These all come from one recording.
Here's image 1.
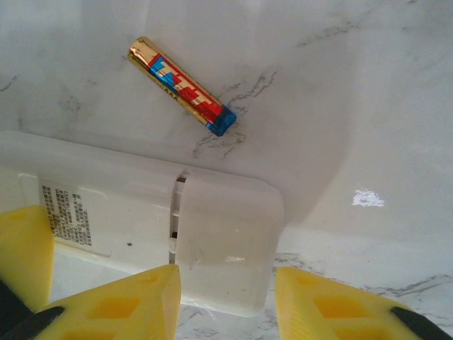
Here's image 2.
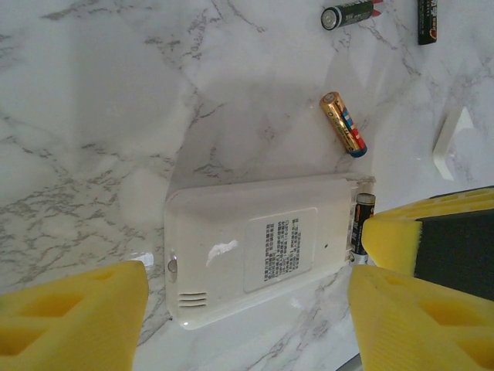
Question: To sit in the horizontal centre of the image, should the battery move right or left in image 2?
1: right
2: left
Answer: 2

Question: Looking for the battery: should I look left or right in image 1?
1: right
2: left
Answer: 2

